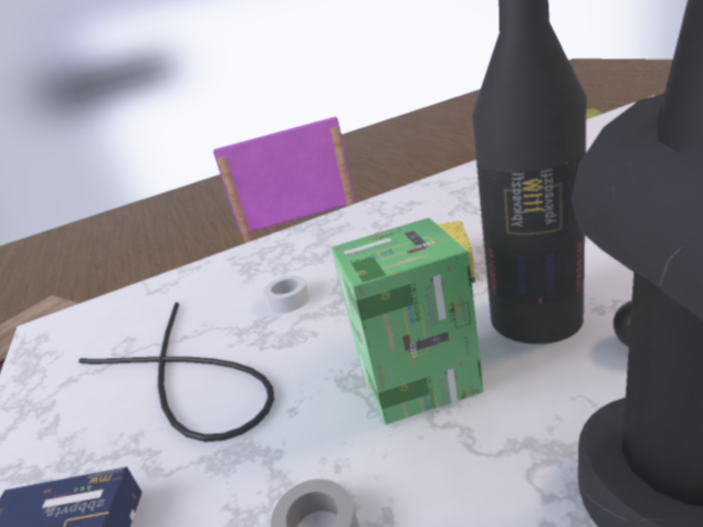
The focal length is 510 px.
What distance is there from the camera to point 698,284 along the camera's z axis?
17.7 centimetres

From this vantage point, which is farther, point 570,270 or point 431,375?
point 570,270

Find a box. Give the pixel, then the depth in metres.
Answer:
(411, 317), 0.344 metres

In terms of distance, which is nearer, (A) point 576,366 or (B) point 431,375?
(B) point 431,375

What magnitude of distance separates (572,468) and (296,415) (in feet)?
0.656

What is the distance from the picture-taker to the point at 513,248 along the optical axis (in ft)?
1.284

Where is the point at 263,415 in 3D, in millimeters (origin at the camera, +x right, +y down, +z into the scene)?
(-71, 124, 407)

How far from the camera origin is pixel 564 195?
36.6 cm

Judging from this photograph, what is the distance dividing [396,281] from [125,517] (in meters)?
0.244

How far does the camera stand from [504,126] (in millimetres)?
349

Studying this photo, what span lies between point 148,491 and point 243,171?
1.398m

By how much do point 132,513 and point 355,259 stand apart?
237mm

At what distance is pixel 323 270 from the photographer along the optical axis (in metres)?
0.618

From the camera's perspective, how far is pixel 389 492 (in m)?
0.328

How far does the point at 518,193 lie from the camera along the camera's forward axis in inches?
14.47

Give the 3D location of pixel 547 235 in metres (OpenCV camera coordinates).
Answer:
(0.142, -0.020, 0.378)

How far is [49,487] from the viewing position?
1.140 feet
